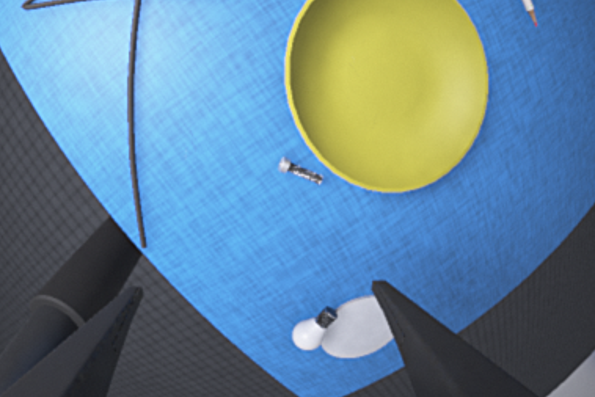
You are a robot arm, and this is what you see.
to get to the bulb at column 313, row 330, which way does the gripper go and how far on each axis
Answer in centimetres. Roughly is fine.
right by 6; down by 13; forward by 10

how much the gripper must go left-right, up-down and front-back for touching the bowl at column 386, row 77? Answer in centimetres. Roughly is fine.
right by 11; up by 10; forward by 12

How far must the jaws travel forward to reach the level of the bolt at column 299, row 170? Answer in centimetres. Roughly is fine.
12

Exercise: find the lateral displacement from the fingertips to the coaster at column 357, row 328. Answer in centimetres. Roughly is fine.
right by 11

The bolt at column 299, row 170 sits on which side of the fingers, left or right?
right

